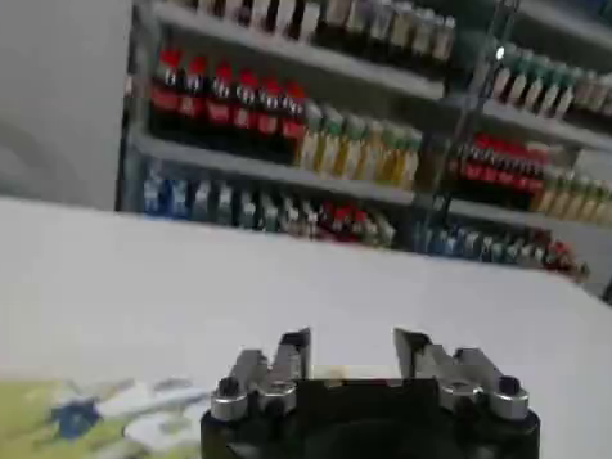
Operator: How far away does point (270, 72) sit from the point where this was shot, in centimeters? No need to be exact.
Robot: 154 centimeters.
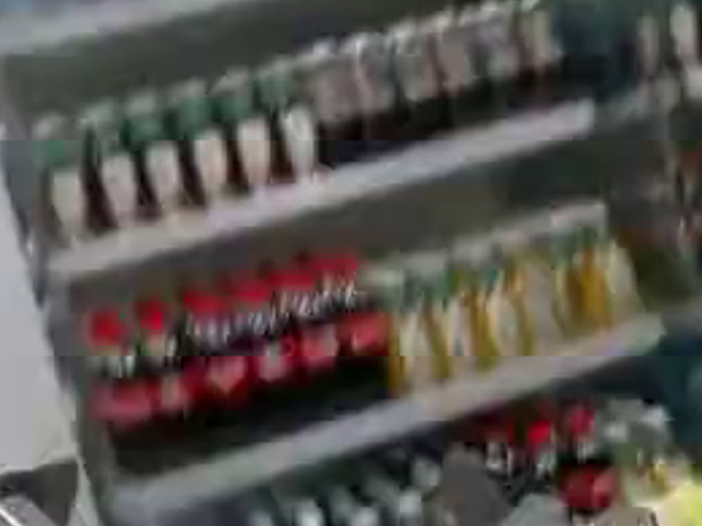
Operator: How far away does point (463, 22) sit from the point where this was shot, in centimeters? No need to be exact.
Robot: 146 centimeters.
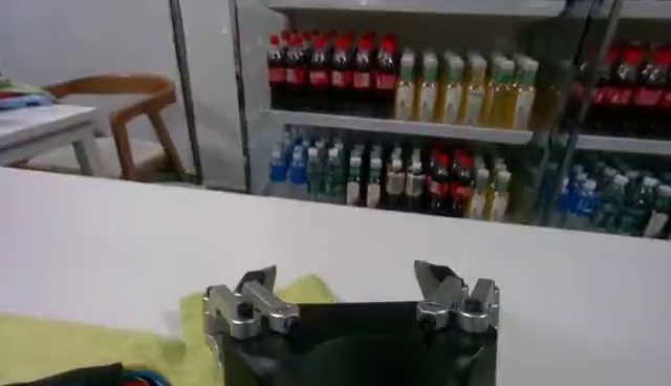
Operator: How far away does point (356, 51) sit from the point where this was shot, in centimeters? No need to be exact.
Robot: 111 centimeters.
